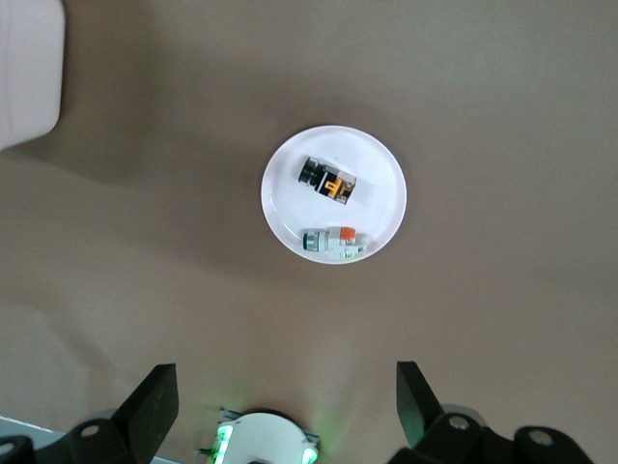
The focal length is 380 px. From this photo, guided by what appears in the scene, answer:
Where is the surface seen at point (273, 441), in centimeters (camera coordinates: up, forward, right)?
(-35.3, 63.2, -6.4)

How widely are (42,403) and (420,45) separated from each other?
3.052ft

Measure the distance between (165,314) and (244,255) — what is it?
18.6 centimetres

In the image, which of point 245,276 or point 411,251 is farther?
point 245,276

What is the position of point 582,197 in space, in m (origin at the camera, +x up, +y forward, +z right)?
(0.043, 0.447, 0.327)

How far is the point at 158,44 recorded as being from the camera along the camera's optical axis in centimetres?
44.0

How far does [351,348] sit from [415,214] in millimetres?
242

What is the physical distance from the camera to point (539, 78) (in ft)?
1.32

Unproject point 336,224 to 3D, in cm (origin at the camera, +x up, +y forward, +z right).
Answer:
(1.2, 49.9, 3.3)

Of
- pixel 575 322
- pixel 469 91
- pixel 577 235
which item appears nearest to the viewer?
pixel 469 91

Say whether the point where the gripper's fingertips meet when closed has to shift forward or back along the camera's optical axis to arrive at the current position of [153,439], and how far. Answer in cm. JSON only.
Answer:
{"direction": "back", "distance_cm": 3.7}

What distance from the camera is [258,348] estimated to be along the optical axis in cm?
61.3

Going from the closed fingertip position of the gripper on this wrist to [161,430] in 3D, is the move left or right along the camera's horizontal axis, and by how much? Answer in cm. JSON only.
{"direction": "left", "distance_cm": 4.3}

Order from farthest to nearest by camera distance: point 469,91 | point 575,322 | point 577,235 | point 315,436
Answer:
point 315,436, point 575,322, point 577,235, point 469,91

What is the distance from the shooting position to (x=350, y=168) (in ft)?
1.53

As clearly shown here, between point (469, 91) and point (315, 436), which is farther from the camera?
point (315, 436)

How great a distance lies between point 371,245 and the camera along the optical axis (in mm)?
493

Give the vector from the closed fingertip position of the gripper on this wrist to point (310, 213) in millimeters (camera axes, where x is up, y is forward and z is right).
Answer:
(87, 333, 10)

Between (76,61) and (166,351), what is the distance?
0.46 m

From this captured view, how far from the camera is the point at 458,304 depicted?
0.53 meters

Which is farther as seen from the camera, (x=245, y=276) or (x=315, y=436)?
(x=315, y=436)

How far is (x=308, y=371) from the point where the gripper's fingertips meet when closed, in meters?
0.49

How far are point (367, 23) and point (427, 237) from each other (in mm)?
267

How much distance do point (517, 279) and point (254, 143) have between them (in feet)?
1.29

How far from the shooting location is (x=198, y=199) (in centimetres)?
51.6

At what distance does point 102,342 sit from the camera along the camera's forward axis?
658 mm

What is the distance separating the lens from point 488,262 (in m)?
0.50
